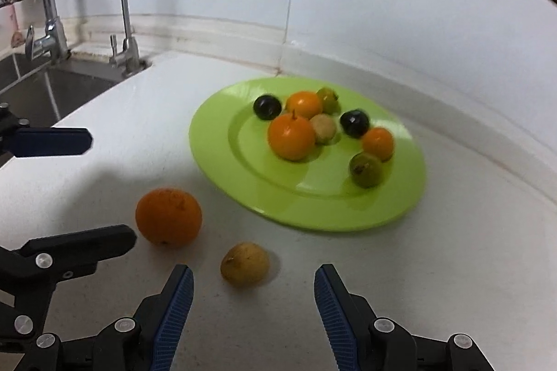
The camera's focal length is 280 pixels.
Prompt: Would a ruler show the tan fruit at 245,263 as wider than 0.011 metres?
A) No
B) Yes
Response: B

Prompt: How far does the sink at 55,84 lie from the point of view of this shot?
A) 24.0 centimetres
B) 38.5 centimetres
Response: B

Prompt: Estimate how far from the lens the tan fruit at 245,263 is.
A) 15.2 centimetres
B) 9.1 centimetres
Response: A

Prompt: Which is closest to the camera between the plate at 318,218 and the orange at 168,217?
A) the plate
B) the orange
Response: B

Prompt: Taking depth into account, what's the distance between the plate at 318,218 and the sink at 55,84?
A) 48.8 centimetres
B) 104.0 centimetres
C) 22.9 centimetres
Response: A

